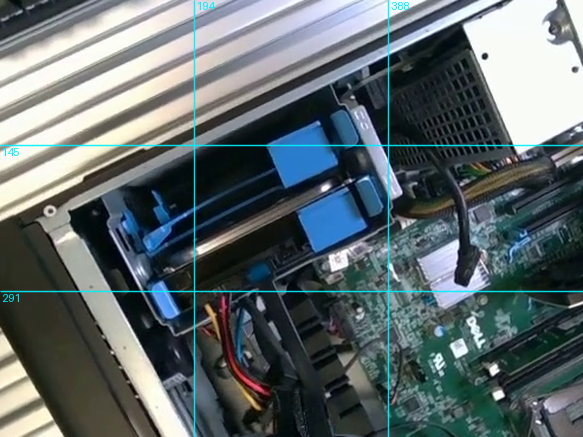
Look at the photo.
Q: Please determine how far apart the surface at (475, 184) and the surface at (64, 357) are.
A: 24.0 cm.
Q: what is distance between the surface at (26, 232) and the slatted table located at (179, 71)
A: 21.4 cm.
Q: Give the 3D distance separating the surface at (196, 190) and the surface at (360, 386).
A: 22.9 cm.
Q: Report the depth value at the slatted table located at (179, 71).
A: 35.3 cm.
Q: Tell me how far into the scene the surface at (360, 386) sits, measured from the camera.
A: 37.7 cm.
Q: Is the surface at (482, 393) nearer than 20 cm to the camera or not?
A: No.
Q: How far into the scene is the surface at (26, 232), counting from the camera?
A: 17.6 cm.
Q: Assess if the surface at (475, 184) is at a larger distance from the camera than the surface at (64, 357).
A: Yes.
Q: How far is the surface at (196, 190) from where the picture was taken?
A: 24.0 cm.
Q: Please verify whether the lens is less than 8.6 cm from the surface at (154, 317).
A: No.
